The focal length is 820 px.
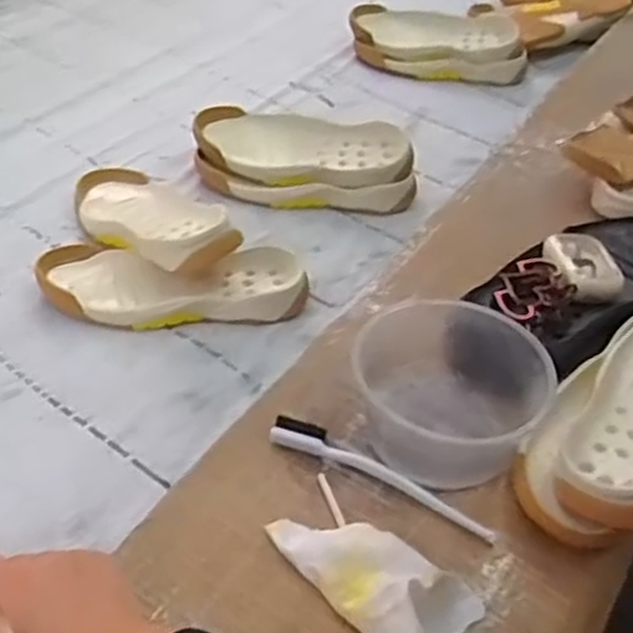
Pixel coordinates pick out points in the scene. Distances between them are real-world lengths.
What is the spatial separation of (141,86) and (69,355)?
0.485 metres

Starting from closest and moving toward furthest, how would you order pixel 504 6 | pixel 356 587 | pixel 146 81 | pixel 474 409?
pixel 356 587
pixel 474 409
pixel 146 81
pixel 504 6

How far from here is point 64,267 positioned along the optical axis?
758mm

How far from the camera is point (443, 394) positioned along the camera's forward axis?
24.74 inches

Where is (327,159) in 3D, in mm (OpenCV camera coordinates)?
(12, -172, 899)

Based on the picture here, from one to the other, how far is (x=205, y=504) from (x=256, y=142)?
1.603ft

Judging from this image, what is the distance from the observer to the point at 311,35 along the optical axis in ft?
3.859

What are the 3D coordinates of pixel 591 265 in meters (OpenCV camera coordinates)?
(0.236, -0.044, 0.709)

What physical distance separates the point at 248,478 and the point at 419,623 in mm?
156

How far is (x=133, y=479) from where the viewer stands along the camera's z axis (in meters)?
0.602

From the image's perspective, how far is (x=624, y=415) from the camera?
597 mm

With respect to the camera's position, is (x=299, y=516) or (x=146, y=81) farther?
(x=146, y=81)

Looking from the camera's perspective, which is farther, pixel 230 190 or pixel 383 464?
pixel 230 190

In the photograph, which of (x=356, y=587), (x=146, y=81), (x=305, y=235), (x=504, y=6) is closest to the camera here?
(x=356, y=587)

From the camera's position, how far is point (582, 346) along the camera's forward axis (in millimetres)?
667

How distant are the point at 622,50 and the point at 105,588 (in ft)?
3.278

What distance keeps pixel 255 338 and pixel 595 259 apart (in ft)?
0.997

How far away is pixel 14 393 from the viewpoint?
654 millimetres

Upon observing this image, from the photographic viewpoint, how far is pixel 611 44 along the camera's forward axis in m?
1.151

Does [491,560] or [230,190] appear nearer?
[491,560]

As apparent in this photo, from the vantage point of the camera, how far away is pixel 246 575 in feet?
1.710

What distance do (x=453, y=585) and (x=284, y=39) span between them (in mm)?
874

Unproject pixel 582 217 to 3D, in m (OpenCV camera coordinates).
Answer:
(0.280, -0.105, 0.867)
